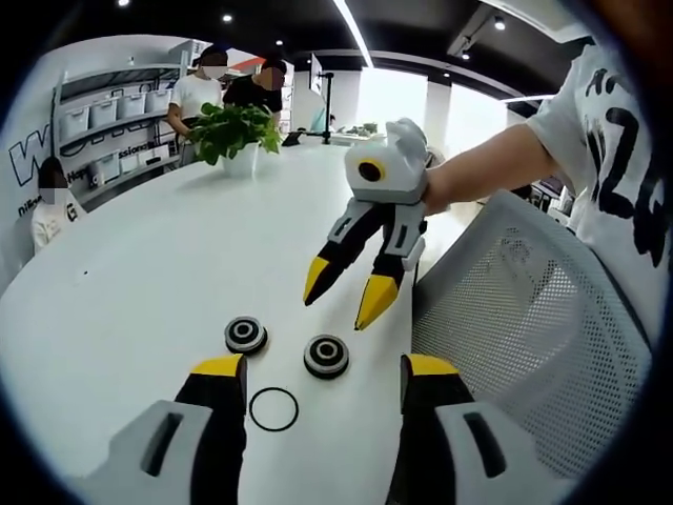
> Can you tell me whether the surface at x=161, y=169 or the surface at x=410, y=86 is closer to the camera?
surface at x=161, y=169
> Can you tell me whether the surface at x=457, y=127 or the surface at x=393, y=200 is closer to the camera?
surface at x=393, y=200
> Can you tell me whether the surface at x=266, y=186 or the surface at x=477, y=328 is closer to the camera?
surface at x=477, y=328
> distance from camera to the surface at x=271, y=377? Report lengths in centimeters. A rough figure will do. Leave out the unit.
19
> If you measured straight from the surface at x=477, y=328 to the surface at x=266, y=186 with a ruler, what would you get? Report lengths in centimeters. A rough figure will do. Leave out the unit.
66
